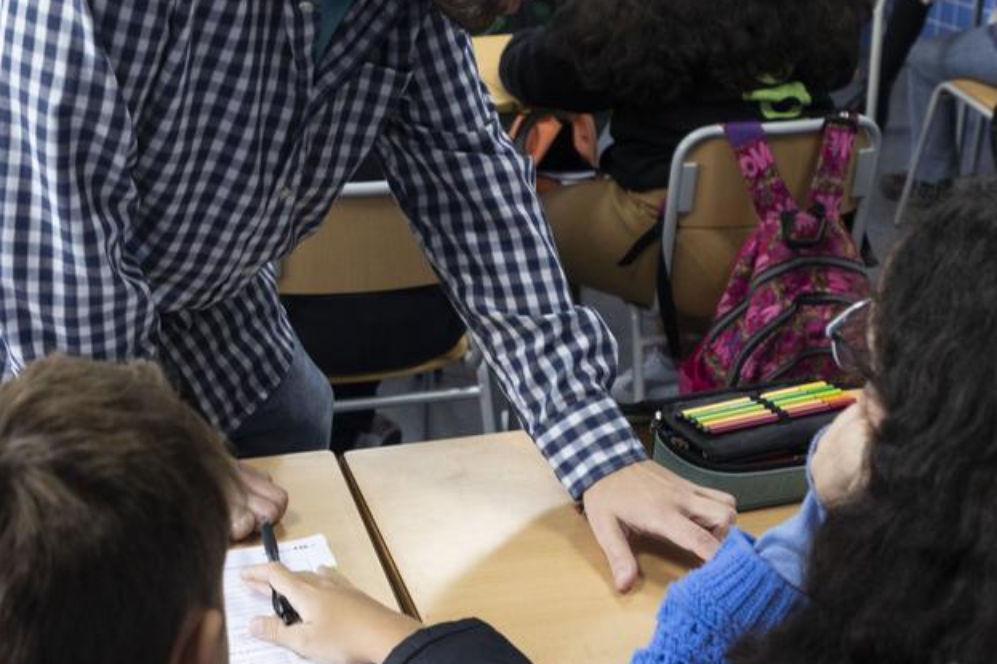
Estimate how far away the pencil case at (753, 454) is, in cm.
150.8
